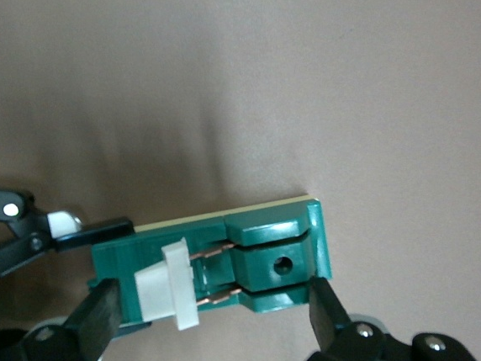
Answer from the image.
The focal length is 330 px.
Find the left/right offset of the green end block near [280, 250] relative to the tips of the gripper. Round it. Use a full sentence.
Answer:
The left-right offset of the green end block near [280, 250] with respect to the end effector is 3 centimetres right.
